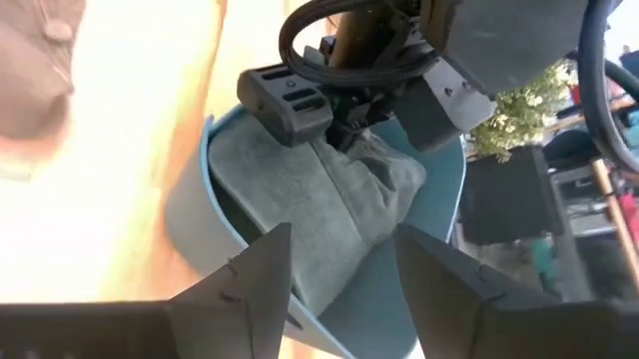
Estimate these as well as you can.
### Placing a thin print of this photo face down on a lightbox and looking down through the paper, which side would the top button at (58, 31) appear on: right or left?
Right.

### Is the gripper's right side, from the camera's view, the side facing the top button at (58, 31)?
No.

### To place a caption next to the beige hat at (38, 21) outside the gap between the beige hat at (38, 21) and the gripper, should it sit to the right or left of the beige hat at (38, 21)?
Left.

